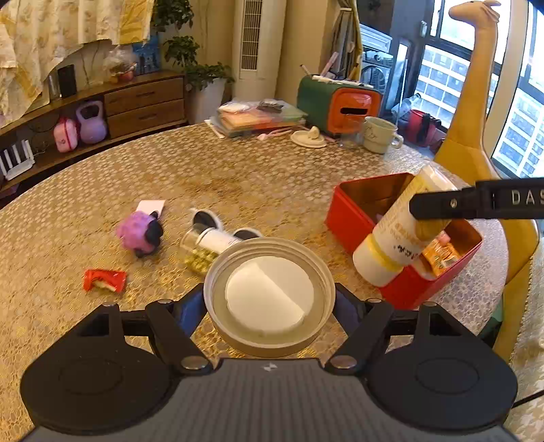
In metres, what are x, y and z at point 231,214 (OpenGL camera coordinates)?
(-0.055, 0.017, -0.367)

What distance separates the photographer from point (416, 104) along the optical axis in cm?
233.2

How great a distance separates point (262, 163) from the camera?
0.49m

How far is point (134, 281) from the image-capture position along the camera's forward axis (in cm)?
26.6

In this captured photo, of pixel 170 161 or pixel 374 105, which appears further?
pixel 374 105

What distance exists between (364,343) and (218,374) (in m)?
0.04

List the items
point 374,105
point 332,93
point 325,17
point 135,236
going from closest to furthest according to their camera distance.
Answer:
point 135,236
point 332,93
point 374,105
point 325,17

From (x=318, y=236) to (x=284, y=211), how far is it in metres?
0.07

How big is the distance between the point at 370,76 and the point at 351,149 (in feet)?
5.67

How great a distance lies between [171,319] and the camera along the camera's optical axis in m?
0.08

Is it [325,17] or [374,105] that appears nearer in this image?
[374,105]

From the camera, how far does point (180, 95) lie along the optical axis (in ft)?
4.50

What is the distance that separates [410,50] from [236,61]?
1960 mm

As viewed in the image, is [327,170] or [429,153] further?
[429,153]

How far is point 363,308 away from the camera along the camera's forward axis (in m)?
0.10

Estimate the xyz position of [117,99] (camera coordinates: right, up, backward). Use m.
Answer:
(-0.875, 0.734, -1.138)

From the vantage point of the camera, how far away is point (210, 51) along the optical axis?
1431mm

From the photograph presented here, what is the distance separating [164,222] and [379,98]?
0.61 metres

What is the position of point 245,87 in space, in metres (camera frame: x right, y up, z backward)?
(-0.165, 0.978, -1.593)

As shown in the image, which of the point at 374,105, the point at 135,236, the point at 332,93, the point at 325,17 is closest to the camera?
the point at 135,236

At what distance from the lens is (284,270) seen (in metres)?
0.15

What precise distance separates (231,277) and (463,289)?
0.35 m

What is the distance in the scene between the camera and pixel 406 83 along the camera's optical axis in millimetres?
2219
